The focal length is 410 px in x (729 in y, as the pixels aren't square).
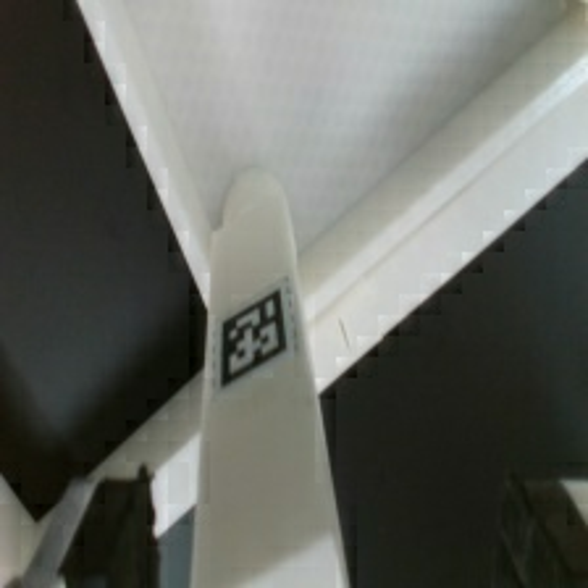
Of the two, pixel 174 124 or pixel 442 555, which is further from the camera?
pixel 442 555

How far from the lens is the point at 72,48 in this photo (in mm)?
172

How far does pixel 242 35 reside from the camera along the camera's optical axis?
0.18m

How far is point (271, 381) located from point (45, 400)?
0.16 m

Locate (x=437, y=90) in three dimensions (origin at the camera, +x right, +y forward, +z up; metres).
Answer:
(0.066, 0.196, 0.053)

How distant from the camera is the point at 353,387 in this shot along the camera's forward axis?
239mm

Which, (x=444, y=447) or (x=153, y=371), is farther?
(x=444, y=447)

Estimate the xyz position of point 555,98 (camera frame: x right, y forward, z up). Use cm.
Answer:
(11.2, 18.1, 4.7)

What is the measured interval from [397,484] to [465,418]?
48 millimetres

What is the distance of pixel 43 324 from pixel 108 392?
0.04 metres

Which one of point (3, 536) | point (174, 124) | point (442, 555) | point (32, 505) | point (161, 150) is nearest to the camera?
point (161, 150)

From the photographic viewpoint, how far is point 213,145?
19.0 centimetres

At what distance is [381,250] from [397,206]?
14 millimetres

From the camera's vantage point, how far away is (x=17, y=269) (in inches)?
7.68

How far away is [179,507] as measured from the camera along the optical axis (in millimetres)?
208

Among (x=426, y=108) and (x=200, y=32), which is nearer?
(x=200, y=32)

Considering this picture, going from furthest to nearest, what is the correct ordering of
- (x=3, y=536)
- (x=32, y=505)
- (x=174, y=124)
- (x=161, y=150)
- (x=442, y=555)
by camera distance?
(x=442, y=555)
(x=32, y=505)
(x=3, y=536)
(x=174, y=124)
(x=161, y=150)

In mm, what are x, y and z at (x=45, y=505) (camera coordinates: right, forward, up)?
(-141, 233, -68)

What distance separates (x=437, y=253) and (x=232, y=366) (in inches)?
4.20

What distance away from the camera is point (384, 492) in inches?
10.42

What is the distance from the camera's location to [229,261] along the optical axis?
162 mm

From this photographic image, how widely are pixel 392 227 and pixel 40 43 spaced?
0.509 feet

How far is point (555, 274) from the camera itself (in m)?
0.23
